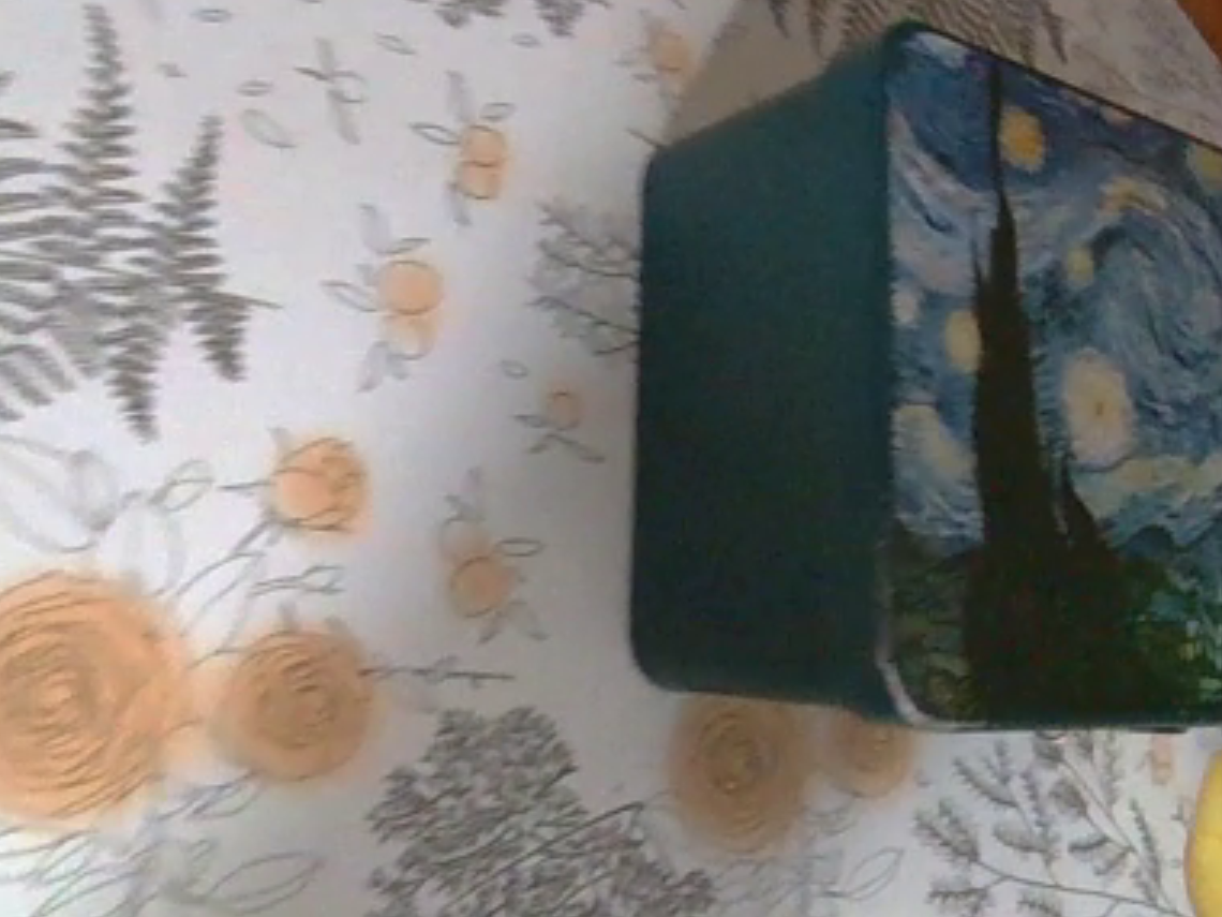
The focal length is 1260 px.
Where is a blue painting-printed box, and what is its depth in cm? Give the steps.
Pixel: (1001, 435)
Endpoints: (1009, 62), (1009, 725)
Apparent span = 725 - 62 = 663 px
True span: about 12.6 cm
Depth = focal length * true span / apparent span = 1260 * 12.6 / 663 = 23.9 cm
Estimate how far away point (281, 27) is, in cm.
24.6
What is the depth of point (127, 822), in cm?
20.8
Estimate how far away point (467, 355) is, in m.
0.26
